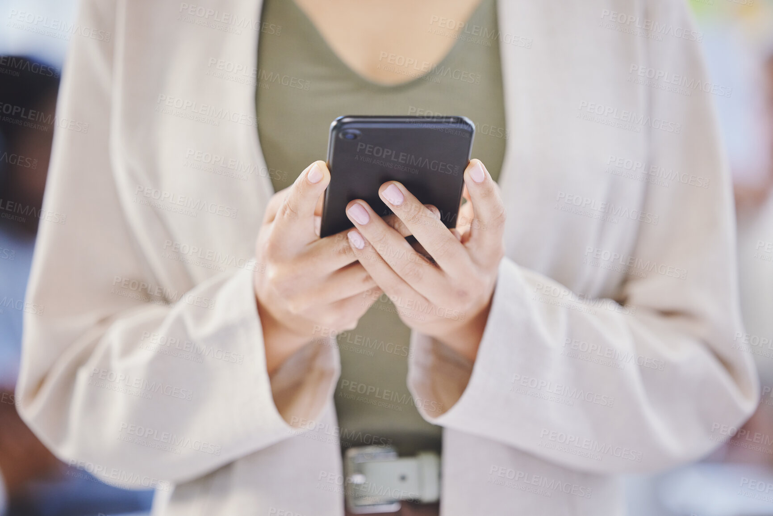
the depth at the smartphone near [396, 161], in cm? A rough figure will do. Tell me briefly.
In this image, the depth of the smartphone near [396, 161] is roughly 38 cm.

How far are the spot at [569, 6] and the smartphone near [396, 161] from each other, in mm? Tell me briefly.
distance from the spot at [569, 6] to the smartphone near [396, 161] is roughly 236 mm

